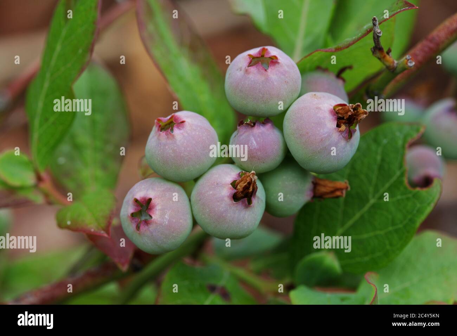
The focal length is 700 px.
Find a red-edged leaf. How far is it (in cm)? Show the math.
Location: (89, 214)
Endpoints: (57, 224), (115, 205)
Size in pixels = √((115 − 57)² + (224 − 205)²) = 61 px
Actual size ≈ 1.1 cm
Distance = focal length × actual size ÷ size in pixels = 700 × 1.1 ÷ 61 = 12.6 cm
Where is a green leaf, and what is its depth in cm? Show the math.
Location: (368, 203)
Endpoints: (295, 264), (420, 126)
Size in pixels = √((420 − 295)² + (264 − 126)²) = 186 px
Actual size ≈ 3.5 cm
Distance = focal length × actual size ÷ size in pixels = 700 × 3.5 ÷ 186 = 13.2 cm
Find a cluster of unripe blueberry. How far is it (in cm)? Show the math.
Location: (265, 157)
Endpoints: (124, 231), (345, 94)
Size in pixels = √((345 − 124)² + (231 − 94)²) = 260 px
Actual size ≈ 4.0 cm
Distance = focal length × actual size ÷ size in pixels = 700 × 4.0 ÷ 260 = 10.8 cm
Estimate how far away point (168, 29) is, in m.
0.140
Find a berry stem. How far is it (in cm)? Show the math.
Location: (76, 282)
Endpoints: (2, 302), (126, 273)
Size in pixels = √((126 − 2)² + (302 − 273)²) = 127 px
Actual size ≈ 2.6 cm
Distance = focal length × actual size ÷ size in pixels = 700 × 2.6 ÷ 127 = 14.3 cm
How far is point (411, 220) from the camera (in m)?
0.126
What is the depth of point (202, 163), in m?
0.108
